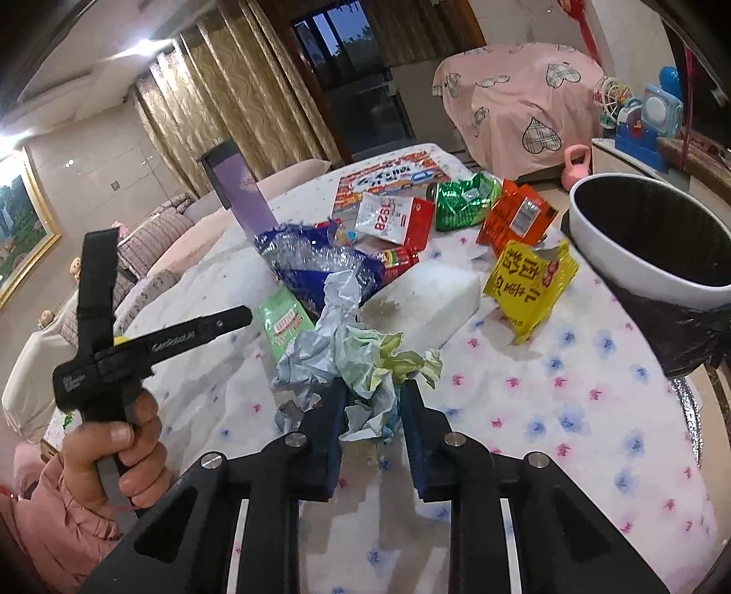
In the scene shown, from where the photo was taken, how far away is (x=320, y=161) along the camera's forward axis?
1862 mm

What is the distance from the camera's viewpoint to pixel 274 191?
1504 mm

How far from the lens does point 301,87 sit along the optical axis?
156.7 cm

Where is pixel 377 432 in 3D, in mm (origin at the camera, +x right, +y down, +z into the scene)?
(2, 43, 96)

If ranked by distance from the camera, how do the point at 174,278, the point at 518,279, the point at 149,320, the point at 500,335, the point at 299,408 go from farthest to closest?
the point at 174,278 → the point at 149,320 → the point at 500,335 → the point at 518,279 → the point at 299,408

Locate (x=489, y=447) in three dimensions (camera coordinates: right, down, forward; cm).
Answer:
(6.0, 6.8, 12.2)

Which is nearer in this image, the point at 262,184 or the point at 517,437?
the point at 517,437

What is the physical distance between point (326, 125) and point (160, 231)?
1.608 m

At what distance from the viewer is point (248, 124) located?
1774 millimetres

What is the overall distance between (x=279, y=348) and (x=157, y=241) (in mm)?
2367

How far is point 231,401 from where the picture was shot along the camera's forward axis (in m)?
0.214

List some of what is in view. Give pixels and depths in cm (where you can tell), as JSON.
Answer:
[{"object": "bin", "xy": [649, 232]}, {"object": "purple tumbler", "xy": [242, 192], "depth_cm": 40.4}, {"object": "blue bag", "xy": [315, 265], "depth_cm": 17.7}]

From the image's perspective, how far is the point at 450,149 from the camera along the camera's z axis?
2216 millimetres

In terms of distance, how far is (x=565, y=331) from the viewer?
0.149 m

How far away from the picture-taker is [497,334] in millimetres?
171

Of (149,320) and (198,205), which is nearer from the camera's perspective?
(149,320)

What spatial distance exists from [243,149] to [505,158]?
204.9 centimetres

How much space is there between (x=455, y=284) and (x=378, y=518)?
14.6 centimetres
